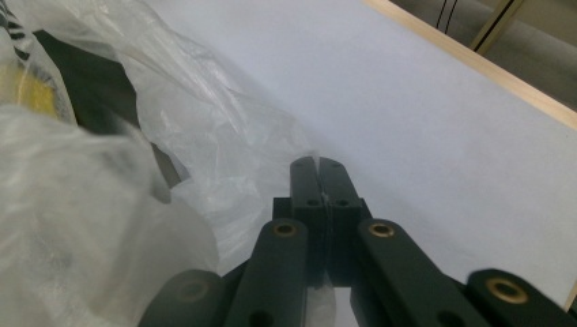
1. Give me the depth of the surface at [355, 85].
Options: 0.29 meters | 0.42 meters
0.29 meters
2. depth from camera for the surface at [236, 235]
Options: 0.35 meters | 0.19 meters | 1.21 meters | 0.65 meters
0.19 meters
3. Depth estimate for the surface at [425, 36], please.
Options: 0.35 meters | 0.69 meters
0.35 meters
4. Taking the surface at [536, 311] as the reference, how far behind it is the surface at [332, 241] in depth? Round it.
0.03 meters
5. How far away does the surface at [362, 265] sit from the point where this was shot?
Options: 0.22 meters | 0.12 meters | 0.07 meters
0.07 meters
